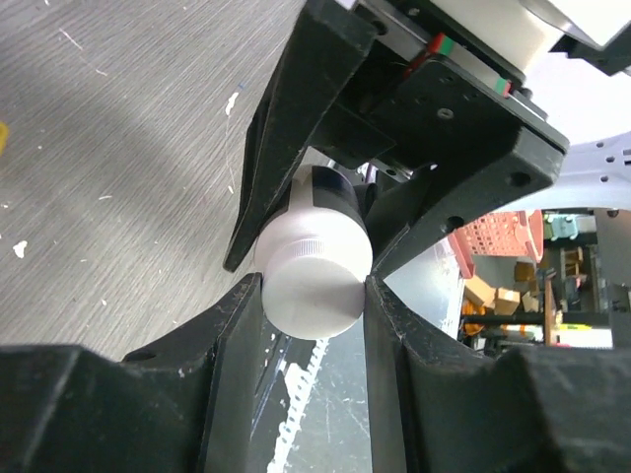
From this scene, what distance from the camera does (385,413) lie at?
3.36 inches

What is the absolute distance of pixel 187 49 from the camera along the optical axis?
1.162 ft

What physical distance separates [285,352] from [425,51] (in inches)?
14.05

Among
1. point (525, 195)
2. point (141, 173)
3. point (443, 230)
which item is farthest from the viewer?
point (141, 173)

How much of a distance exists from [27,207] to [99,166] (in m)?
0.06

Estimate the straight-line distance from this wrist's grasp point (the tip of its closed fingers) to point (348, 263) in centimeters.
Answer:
2.1

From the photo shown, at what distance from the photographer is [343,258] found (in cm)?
13.7

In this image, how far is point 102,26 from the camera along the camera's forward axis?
291 millimetres

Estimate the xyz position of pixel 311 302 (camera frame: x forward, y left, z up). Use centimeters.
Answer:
(14.1, 0.2, -2.3)

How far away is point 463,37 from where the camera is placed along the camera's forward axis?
12.0cm

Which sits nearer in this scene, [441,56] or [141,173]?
[441,56]

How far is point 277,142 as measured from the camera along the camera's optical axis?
0.14m

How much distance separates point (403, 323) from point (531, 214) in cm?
96.7

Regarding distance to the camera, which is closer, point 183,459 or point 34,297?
point 183,459

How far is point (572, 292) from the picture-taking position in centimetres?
444.6

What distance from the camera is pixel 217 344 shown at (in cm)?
8.0

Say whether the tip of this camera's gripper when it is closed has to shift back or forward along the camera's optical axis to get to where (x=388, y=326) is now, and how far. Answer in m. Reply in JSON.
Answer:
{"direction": "back", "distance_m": 0.056}

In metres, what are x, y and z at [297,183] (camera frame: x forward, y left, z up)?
(0.176, 0.008, 0.025)

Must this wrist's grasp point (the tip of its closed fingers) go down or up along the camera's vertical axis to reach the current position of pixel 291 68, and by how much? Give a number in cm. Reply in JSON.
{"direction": "up", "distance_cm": 7.0}

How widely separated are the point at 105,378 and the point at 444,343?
66 mm

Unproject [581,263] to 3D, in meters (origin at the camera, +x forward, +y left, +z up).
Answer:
(4.585, -3.186, -0.307)

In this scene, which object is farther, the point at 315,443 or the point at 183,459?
the point at 315,443

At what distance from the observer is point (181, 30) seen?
0.35 m

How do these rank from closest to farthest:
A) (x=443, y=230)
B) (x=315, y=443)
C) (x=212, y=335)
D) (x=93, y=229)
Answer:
1. (x=212, y=335)
2. (x=443, y=230)
3. (x=93, y=229)
4. (x=315, y=443)

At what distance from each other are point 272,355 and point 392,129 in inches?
12.18

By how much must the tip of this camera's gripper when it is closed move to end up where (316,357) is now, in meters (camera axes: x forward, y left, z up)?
(0.316, -0.004, -0.127)

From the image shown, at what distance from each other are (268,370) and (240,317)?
1.064 ft
